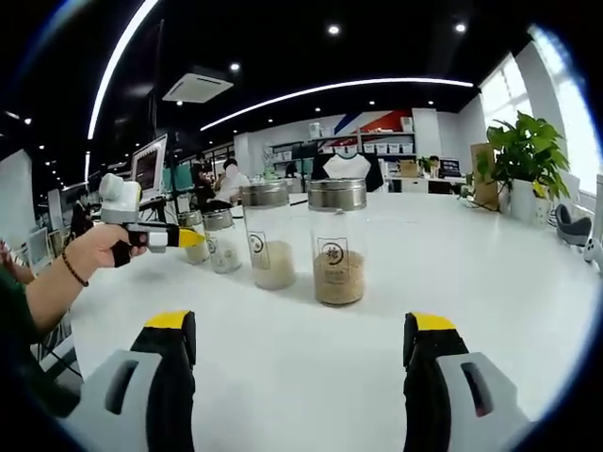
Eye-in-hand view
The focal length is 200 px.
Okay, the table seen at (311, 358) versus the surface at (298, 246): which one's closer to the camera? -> The table seen at (311, 358).
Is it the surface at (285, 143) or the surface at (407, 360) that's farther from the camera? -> The surface at (285, 143).
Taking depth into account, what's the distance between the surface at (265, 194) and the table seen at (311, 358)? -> 0.157 m.
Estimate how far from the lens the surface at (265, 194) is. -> 0.199 m.
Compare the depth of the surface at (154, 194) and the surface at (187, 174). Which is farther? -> The surface at (187, 174).
